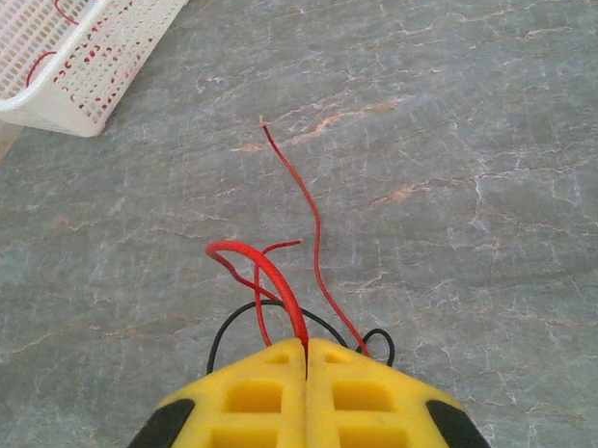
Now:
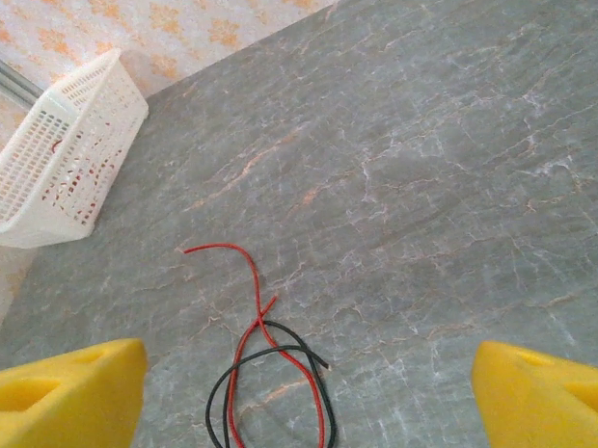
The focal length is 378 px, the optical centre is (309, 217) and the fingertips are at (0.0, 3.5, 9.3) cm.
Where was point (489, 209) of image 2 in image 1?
out of view
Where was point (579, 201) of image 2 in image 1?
out of view
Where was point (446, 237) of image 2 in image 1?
[567, 305]
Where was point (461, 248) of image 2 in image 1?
[584, 324]
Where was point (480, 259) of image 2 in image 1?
out of view
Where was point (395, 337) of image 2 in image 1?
[488, 399]
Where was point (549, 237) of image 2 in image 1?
out of view
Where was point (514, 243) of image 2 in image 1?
out of view
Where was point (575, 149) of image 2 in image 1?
out of view
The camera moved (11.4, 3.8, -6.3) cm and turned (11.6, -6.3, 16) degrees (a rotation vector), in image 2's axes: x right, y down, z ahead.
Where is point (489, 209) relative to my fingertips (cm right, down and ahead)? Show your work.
In image 1: out of view, so can't triangulate
Estimated depth: about 27.6 cm
Right of the camera = (x - centre x) * depth / focal length = (489 - 309) * 27.6 / 378 = 13.1 cm
Down from the camera = (y - centre y) * depth / focal length = (209 - 217) * 27.6 / 378 = -0.6 cm
Offset = (right, down, depth) - fingertips = (13.1, -0.6, 27.6) - (0.0, 3.5, 9.3) = (13.1, -4.1, 18.3) cm
Is that point where the fingertips would close? no
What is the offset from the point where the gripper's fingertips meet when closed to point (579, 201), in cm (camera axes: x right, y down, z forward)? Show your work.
In image 1: out of view, so can't triangulate
Estimated depth: about 24.7 cm
Right of the camera: about 17.8 cm
Down from the camera: about -1.0 cm
Offset = (right, down, depth) - fingertips = (17.8, -1.0, 24.7) - (0.0, 3.5, 9.3) = (17.8, -4.5, 15.4) cm
Is that point where the fingertips would close? no
